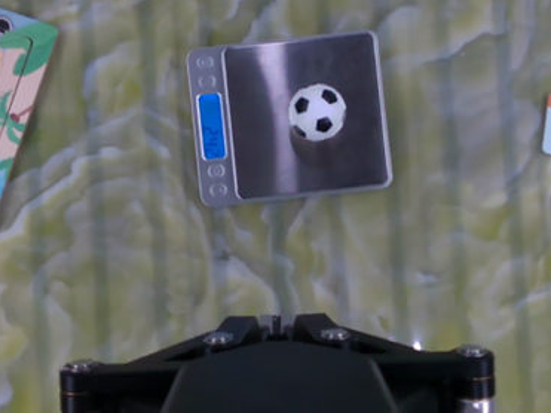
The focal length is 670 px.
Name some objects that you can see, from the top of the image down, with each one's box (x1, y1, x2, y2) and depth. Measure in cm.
- digital kitchen scale: [187, 31, 392, 206]; 41.8 cm
- small soccer ball: [288, 83, 346, 141]; 41.3 cm

